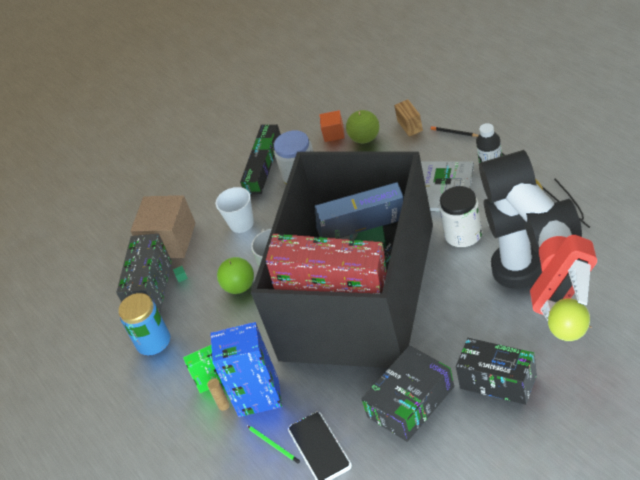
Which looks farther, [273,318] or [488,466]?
[273,318]

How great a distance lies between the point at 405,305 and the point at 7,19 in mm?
1812

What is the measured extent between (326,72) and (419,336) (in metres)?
0.905

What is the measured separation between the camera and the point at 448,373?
198.7 cm

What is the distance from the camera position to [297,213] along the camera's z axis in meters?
2.224

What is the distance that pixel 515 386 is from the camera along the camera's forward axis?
193.9 cm

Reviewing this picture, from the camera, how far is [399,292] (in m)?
2.025

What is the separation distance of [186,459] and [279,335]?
29.5 centimetres

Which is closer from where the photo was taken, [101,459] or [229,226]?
[101,459]

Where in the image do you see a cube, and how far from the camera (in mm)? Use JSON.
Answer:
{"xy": [332, 126], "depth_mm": 2542}

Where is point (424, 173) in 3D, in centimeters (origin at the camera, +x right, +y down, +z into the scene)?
(23.6, -15.0, 241.6)

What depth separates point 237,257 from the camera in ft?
7.505

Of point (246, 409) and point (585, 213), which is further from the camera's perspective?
point (585, 213)

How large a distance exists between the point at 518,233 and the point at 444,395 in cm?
34.3

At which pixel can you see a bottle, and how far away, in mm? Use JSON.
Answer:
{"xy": [488, 143], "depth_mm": 2330}

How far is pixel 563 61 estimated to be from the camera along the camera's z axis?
8.515 ft

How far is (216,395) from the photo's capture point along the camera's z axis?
6.783 ft

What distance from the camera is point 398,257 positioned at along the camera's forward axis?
201.0 centimetres

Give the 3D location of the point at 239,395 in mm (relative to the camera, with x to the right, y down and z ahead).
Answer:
(-153, 296, 2036)
